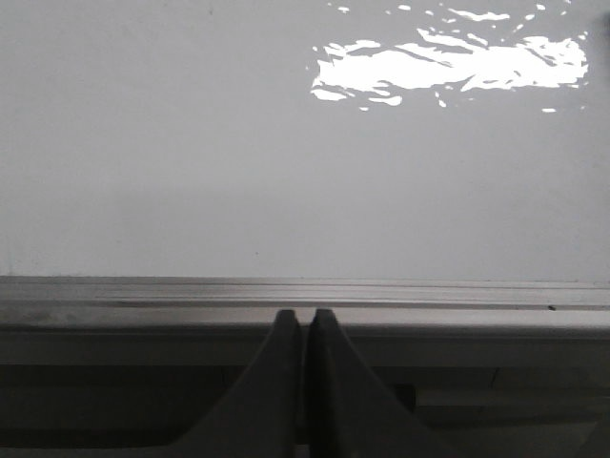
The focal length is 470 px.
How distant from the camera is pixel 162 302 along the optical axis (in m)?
0.180

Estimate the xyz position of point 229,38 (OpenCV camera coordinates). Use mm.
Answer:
(-32, -73, 201)

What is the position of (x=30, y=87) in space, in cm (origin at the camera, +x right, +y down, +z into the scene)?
(-11.4, -5.1, 19.6)

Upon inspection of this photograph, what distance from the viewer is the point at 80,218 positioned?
0.188 meters

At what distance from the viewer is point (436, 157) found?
0.194m

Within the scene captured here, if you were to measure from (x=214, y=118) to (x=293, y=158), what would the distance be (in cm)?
3.7

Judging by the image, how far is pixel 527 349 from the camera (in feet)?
0.600

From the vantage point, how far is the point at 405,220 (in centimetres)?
19.0

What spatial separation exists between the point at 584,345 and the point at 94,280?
0.626 ft

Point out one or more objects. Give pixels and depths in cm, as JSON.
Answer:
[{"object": "ledge", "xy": [305, 291], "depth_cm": 18.4}]

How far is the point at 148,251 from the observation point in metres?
0.187

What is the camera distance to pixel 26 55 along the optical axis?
19.8 centimetres

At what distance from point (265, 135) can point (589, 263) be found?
0.140 m

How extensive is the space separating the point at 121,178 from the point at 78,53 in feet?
0.187

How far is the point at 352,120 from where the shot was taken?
196 mm
